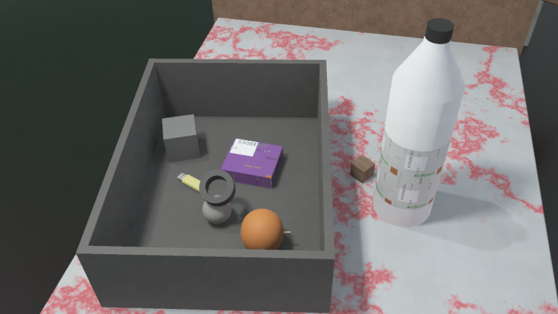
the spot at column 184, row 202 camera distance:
0.83m.
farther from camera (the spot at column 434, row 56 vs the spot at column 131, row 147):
The spot at column 131, row 147.
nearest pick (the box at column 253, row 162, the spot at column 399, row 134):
The spot at column 399, row 134.
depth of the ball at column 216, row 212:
0.77m.
